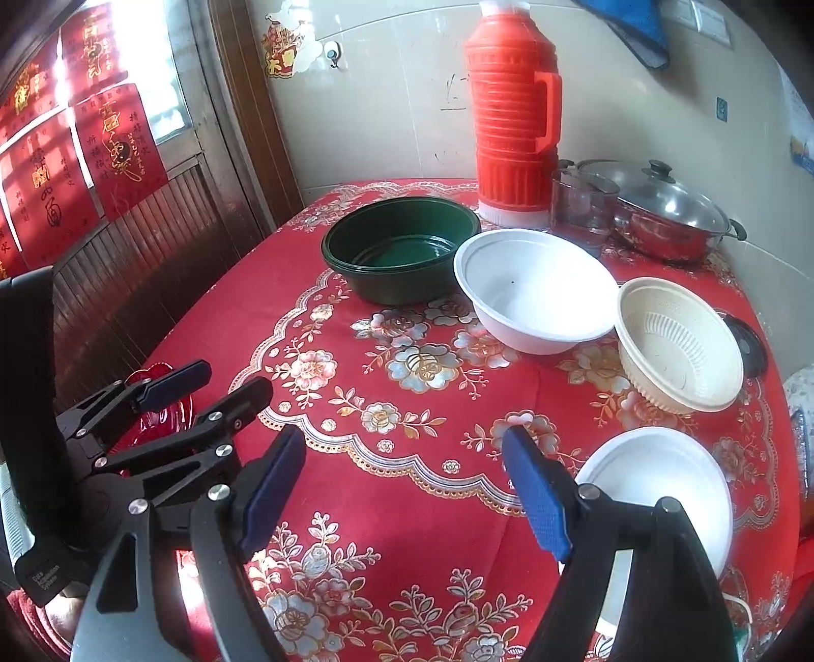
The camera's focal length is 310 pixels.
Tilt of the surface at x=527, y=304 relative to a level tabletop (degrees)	9 degrees
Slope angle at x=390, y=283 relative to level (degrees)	69 degrees
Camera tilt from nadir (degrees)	46 degrees
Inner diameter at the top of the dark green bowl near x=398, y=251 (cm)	16.4 cm
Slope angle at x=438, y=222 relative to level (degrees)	80 degrees
